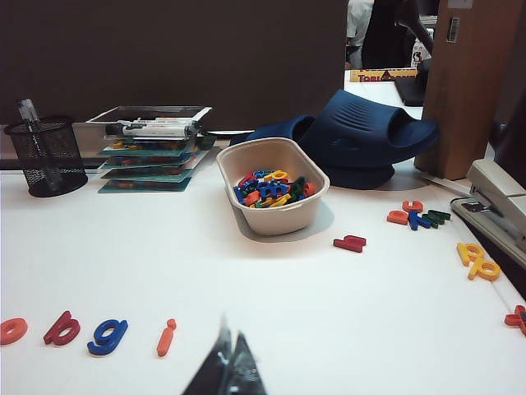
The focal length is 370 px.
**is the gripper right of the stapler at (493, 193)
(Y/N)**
N

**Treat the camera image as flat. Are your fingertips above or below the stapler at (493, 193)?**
below

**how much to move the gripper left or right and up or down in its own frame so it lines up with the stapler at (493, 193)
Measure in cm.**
right: 23.9 cm and down: 12.1 cm

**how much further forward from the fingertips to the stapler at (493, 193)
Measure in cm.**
27.9 cm

